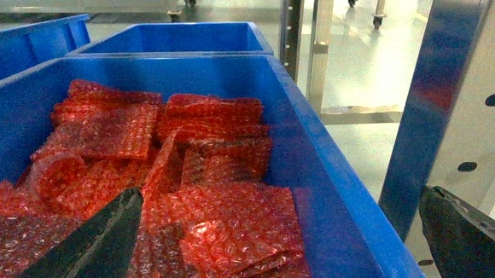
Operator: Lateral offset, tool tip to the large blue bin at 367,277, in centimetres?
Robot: 4 centimetres right
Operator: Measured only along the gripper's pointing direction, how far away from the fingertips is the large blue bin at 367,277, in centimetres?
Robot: 2 centimetres
